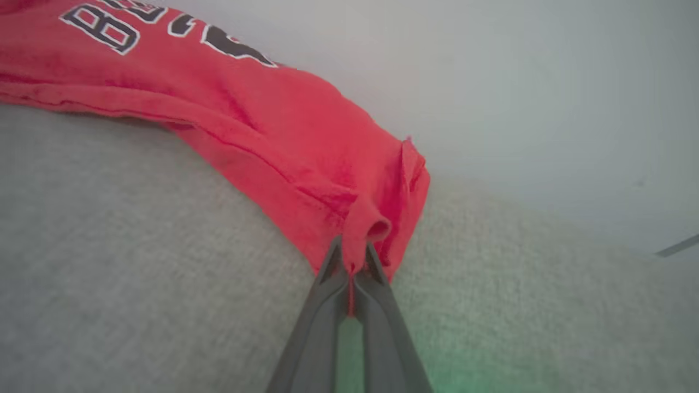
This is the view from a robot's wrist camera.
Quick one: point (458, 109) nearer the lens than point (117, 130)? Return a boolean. False
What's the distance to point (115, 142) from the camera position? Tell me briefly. About 155 millimeters from the camera.
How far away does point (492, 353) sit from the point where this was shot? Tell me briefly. Somewhere near 114 millimeters.
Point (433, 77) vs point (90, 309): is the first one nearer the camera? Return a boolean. False
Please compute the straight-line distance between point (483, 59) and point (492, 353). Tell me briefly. Around 212 millimeters, point to point.
